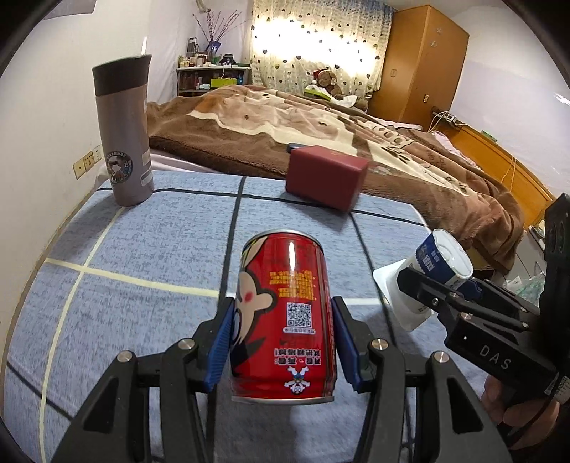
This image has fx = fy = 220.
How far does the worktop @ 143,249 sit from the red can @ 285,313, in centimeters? 19.0
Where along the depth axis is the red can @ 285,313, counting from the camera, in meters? 0.090
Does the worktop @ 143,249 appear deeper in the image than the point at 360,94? No.
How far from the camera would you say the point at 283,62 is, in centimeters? 175.1
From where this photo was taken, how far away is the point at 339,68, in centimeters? 179.6
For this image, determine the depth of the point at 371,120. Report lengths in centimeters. 134.3
